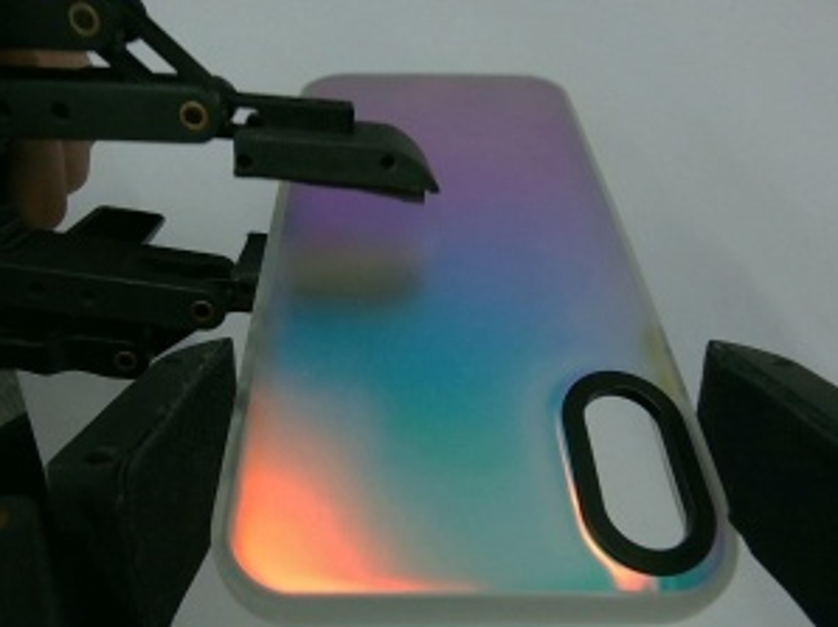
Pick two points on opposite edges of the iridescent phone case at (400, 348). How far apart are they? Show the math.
Real size ≈ 6.1 cm
Edge pixels: (248, 348), (665, 348)
Size in pixels = 665 − 248 = 417 px
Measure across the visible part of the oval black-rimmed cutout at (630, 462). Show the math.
Real size ≈ 2.8 cm
Edge pixels: (600, 371), (668, 574)
Size in pixels = √((668 − 600)² + (574 − 371)²) = 214 px
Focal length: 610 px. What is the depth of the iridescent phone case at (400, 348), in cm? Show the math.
Depth = focal length × real size ÷ size in pixels = 610 × 6.1 ÷ 417 = 8.9 cm
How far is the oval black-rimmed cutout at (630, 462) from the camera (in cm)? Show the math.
Depth = focal length × real size ÷ size in pixels = 610 × 2.8 ÷ 214 = 8.0 cm
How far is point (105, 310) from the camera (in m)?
0.136
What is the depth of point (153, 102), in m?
0.115
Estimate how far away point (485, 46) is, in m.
0.354
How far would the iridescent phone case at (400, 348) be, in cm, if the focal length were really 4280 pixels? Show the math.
Depth = focal length × real size ÷ size in pixels = 4280 × 6.1 ÷ 417 = 62.6 cm
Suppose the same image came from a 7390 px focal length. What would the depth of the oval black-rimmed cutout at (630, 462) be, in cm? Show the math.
Depth = focal length × real size ÷ size in pixels = 7390 × 2.8 ÷ 214 = 96.7 cm
